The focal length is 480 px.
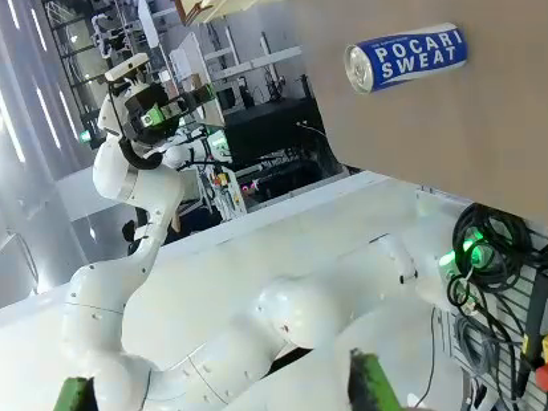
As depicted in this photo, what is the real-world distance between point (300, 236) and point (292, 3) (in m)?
0.403

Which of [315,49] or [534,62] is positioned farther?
[315,49]

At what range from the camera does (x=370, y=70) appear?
442 millimetres

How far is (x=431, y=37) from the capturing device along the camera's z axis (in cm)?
46.1

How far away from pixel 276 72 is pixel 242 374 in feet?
8.702

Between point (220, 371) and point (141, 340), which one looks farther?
point (141, 340)

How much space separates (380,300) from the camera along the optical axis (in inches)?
24.68

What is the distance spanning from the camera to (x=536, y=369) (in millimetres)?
530

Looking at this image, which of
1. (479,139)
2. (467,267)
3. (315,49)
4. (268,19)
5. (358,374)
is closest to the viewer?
(358,374)

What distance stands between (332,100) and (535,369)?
20.11 inches

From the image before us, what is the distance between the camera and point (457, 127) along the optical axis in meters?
0.536

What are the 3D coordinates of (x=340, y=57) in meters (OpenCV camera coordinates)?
(0.104, -0.227, 0.703)

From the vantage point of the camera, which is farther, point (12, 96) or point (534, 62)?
point (12, 96)

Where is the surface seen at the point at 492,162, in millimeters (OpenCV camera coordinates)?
(248, -51, 499)

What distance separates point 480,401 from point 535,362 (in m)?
0.205

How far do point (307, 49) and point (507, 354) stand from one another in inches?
22.74

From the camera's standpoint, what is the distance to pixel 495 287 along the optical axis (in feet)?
1.960

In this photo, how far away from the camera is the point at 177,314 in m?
0.776

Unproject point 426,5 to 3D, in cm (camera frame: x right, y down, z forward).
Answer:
(18.1, -23.4, 50.6)

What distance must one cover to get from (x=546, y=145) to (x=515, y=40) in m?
0.108

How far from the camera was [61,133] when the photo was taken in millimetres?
5038

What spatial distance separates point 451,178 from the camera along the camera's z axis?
57.3 centimetres

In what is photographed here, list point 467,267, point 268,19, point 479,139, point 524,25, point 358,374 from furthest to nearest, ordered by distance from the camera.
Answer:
point 268,19
point 467,267
point 479,139
point 524,25
point 358,374
